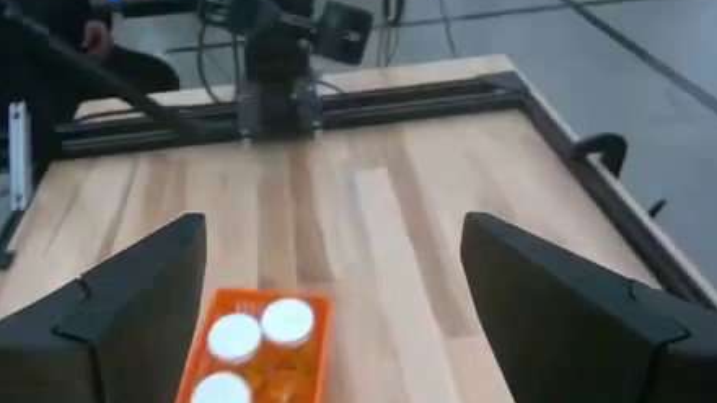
Measured sideways from the fingers, the position of the white cap at [220, 402] is 5.9 centimetres left.
In the gripper's frame, the pill bottle at [289, 320] sits relative to its pointing line, up or down, at 24.5 centimetres down.
Compared with the fingertips, the pill bottle at [289, 320] sits off to the side by 0.7 centimetres left.
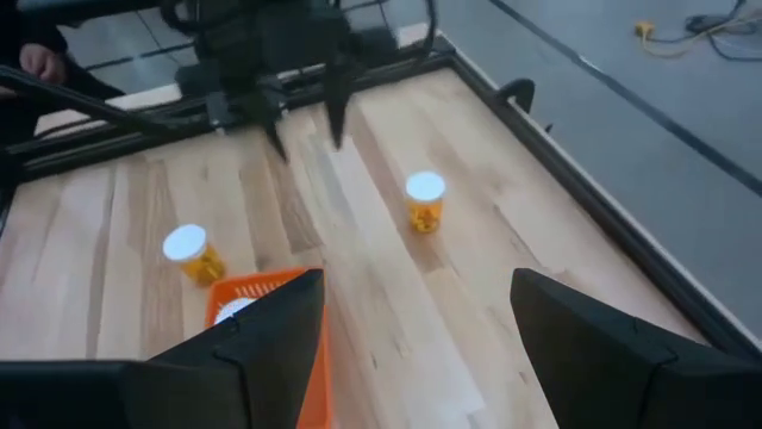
Measured sideways from the fingers, the position of the white cap at [183, 242] is 22.0 centimetres left.
In the gripper's frame, the basket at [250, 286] sits relative to its pointing line, up or down, at 14.7 centimetres down.
Compared with the fingertips, the basket sits off to the side by 14.4 centimetres left.
